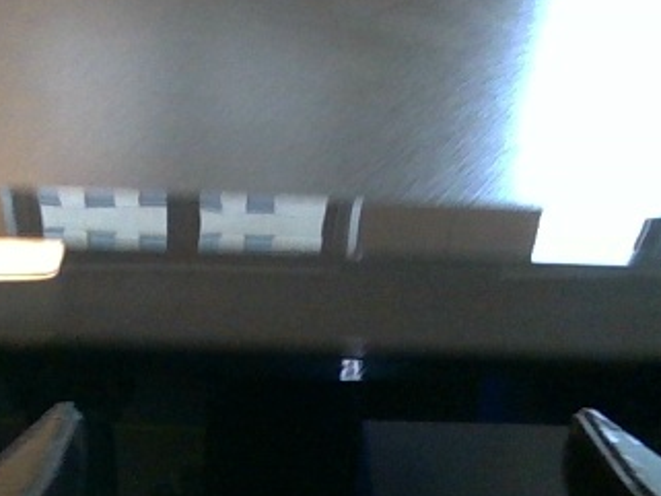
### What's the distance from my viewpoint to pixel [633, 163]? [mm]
Looks like 258 millimeters.

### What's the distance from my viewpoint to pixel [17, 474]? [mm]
Looks like 80 millimeters.

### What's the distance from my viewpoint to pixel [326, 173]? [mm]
Looks like 234 millimeters.

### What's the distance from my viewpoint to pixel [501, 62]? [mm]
Looks like 337 millimeters.

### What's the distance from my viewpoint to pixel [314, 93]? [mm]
Looks like 289 millimeters.

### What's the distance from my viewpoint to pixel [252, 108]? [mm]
Looks like 272 millimeters.

